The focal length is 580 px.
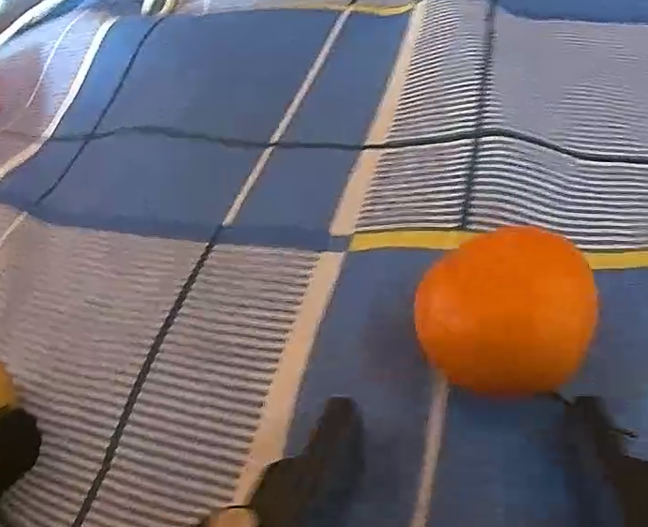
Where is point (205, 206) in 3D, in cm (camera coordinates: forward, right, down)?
(19.6, -4.1, -1.9)

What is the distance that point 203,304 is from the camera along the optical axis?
0.17 m

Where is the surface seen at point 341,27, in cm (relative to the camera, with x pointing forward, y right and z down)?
(26.2, 0.4, -11.3)

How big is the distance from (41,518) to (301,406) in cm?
7.6

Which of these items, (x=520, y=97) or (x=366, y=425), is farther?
(x=520, y=97)

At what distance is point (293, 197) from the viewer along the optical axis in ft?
0.62

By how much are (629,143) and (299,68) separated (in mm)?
143

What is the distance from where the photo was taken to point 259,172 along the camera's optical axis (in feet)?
0.67

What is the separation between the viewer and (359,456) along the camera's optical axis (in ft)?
0.38

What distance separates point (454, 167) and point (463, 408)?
8.5 cm

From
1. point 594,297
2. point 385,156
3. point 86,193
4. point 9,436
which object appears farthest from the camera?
point 86,193

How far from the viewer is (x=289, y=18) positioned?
10.74 inches

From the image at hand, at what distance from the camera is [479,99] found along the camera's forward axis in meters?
0.20

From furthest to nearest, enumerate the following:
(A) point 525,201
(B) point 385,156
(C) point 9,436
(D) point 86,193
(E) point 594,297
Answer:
1. (D) point 86,193
2. (B) point 385,156
3. (A) point 525,201
4. (C) point 9,436
5. (E) point 594,297

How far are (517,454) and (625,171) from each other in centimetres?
10.4

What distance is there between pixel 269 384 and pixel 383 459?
0.116ft

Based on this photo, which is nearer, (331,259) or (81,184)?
(331,259)

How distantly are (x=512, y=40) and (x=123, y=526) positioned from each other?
8.99 inches

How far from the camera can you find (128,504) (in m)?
0.12

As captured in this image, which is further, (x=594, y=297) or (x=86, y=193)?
(x=86, y=193)

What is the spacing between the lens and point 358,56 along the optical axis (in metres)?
0.24

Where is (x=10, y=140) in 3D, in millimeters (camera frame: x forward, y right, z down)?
(265, -167, -61)

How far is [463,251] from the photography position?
12.0cm
